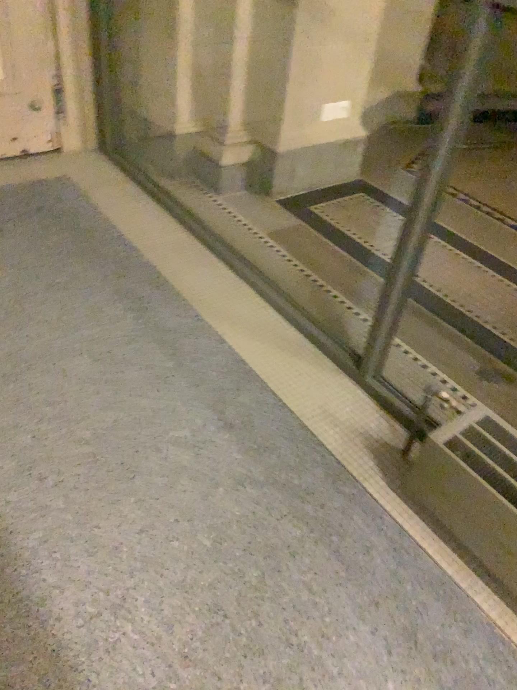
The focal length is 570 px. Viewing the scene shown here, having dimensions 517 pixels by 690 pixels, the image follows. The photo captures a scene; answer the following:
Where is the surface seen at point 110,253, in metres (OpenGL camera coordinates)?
(-0.60, 0.35, -2.34)

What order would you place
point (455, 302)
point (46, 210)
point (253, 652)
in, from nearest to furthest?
1. point (253, 652)
2. point (455, 302)
3. point (46, 210)

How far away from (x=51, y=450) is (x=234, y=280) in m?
1.03

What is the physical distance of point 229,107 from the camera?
2738 millimetres

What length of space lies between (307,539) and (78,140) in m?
2.47

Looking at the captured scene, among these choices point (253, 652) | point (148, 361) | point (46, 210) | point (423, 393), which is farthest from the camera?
point (46, 210)

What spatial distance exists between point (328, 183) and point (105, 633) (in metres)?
2.45

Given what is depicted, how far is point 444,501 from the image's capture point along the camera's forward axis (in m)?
1.39

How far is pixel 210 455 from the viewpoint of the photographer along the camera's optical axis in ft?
5.29

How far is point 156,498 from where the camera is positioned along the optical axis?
149cm

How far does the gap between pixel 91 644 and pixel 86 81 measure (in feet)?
8.62

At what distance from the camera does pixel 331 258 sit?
2504 millimetres

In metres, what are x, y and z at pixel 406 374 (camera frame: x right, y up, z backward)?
(0.47, -0.12, -1.81)

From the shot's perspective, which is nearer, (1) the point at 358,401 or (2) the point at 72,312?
(1) the point at 358,401

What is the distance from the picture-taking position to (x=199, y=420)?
1705 millimetres

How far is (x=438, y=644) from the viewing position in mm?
1271

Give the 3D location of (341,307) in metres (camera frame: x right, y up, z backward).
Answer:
(0.34, 0.12, -2.26)

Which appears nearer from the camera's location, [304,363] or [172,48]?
[304,363]

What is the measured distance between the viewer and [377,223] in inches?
111

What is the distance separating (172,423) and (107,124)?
2080 millimetres

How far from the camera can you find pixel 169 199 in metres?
2.73

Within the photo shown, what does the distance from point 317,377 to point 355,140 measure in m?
1.71

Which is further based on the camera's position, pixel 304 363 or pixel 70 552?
pixel 304 363
